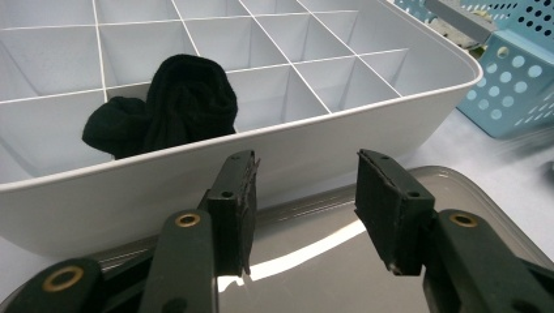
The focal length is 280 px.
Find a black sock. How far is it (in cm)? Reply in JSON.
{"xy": [174, 106], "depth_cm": 14.8}
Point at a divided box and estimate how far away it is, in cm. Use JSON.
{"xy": [366, 124], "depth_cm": 16.3}
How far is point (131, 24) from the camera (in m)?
0.214
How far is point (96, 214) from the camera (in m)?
0.125
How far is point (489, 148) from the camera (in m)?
0.265
